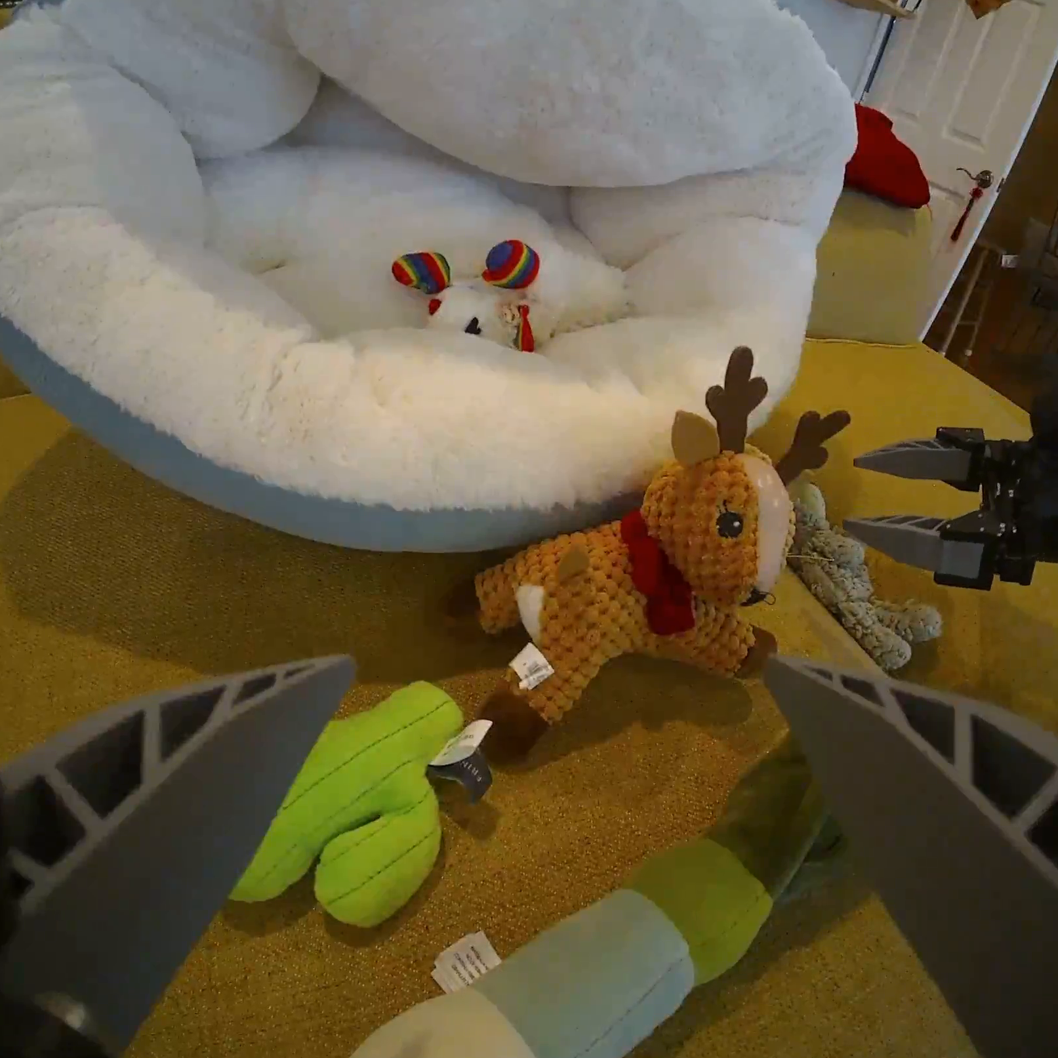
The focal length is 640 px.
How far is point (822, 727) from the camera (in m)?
0.09
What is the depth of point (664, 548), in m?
0.28
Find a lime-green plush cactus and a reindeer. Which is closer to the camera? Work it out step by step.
Lime-green plush cactus: pixel (358, 813), depth ≈ 21.0 cm
Reindeer: pixel (655, 582), depth ≈ 27.8 cm
Comparison: 21.0 < 27.8
Closer to the camera: lime-green plush cactus
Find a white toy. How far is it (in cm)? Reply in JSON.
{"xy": [830, 564], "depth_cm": 43.0}
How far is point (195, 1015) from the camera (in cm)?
16.6
